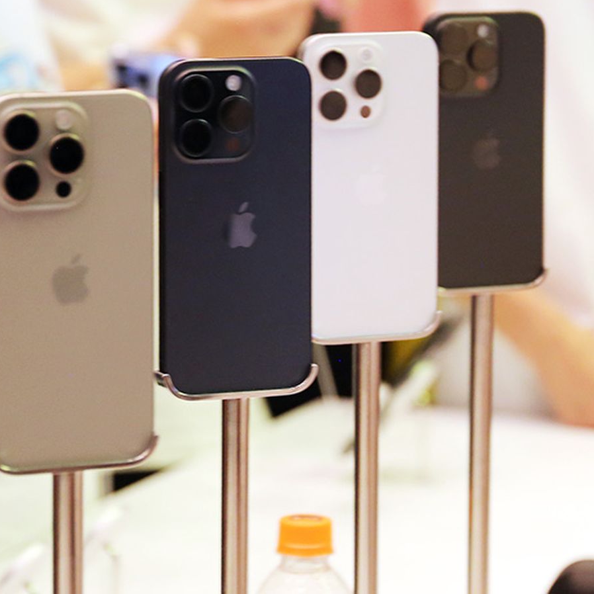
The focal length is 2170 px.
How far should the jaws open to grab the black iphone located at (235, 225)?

about 6 cm

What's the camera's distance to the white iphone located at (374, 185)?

about 101 cm

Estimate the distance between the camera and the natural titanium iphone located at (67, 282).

about 91 cm

